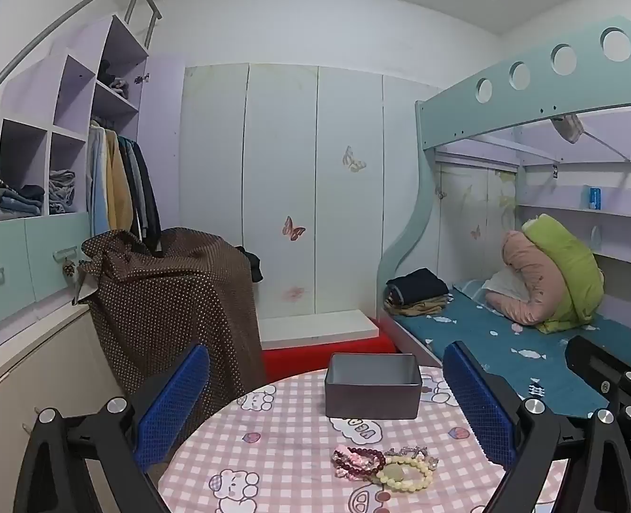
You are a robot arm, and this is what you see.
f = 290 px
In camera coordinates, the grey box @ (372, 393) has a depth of 387 mm.
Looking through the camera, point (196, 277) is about 811 mm away.
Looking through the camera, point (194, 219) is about 1513 mm away.
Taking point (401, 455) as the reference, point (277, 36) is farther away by 1094 mm.
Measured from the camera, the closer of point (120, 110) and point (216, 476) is point (216, 476).
